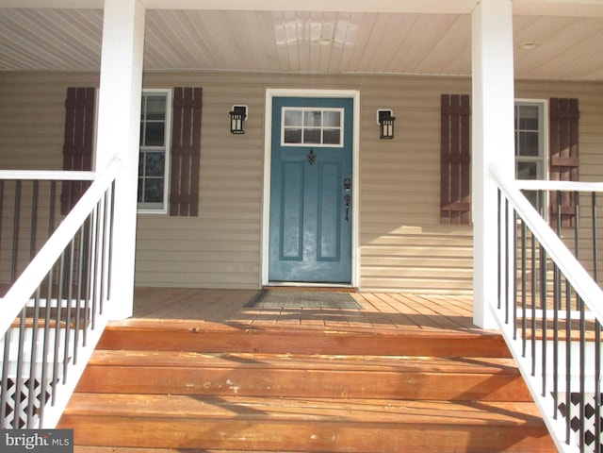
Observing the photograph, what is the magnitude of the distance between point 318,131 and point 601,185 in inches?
109

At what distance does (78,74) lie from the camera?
4.66 meters

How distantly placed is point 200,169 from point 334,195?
1.43 metres

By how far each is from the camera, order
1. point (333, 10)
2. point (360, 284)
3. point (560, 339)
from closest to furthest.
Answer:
point (560, 339) < point (333, 10) < point (360, 284)

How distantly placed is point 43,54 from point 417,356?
4327 millimetres

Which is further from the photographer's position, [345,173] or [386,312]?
[345,173]

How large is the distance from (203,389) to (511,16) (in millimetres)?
2757

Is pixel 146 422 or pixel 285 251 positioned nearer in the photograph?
pixel 146 422

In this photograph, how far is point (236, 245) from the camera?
4.59 m

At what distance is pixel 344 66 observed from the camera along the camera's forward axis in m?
4.43

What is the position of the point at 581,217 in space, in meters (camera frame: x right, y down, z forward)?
(2.91, -0.09, 4.60)

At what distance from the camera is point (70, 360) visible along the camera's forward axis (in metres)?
2.12

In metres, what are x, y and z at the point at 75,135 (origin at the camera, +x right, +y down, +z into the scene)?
(-2.35, -0.95, 4.61)

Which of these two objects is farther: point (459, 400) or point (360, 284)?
point (360, 284)

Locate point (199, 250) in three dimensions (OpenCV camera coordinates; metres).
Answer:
(-1.06, 0.25, 4.59)

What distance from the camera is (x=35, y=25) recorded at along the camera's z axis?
3680mm

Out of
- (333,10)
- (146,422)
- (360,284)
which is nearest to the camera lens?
(146,422)

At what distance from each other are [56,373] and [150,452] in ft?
1.69

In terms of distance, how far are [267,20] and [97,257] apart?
2.33 meters

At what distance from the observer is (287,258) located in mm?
4629

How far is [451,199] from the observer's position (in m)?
4.56

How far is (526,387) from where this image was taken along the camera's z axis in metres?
2.12

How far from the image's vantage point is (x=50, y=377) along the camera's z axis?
2.37 meters
